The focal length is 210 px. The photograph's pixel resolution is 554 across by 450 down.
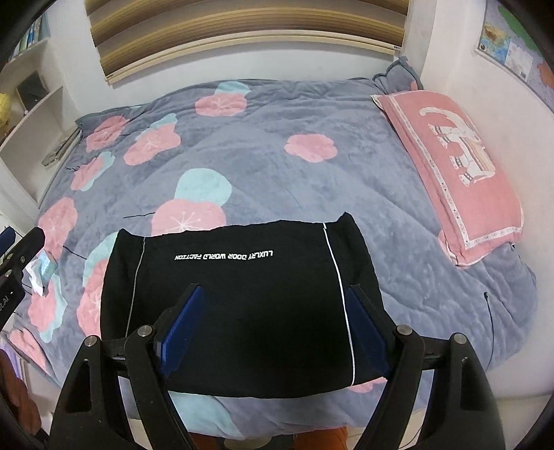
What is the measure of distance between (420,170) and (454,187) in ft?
0.47

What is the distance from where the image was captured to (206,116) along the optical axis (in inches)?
28.68

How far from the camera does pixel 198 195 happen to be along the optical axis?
0.58m

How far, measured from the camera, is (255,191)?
23.23 inches

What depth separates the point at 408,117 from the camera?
635 millimetres

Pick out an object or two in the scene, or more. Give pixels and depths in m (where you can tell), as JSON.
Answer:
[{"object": "grey flowered quilt", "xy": [277, 172], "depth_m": 0.624}, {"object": "folded black garment", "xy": [239, 311]}, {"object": "pink pillow", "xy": [450, 166], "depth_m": 0.508}]

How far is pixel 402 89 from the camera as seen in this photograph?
68.1 centimetres

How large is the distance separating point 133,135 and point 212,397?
1031 mm

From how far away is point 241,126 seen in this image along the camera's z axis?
0.71m

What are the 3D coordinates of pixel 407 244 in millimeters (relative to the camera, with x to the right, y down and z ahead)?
(339, 34, 472)

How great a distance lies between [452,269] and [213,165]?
77.0cm

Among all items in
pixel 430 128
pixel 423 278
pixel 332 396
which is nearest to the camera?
pixel 332 396

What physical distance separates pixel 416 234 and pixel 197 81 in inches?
39.79

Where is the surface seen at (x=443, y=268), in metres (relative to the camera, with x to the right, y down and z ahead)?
(0.442, 0.098, 0.424)

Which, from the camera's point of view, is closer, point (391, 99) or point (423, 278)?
point (423, 278)

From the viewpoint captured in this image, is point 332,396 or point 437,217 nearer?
point 332,396

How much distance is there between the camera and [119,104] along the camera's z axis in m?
0.69

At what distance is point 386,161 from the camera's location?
2.063 feet
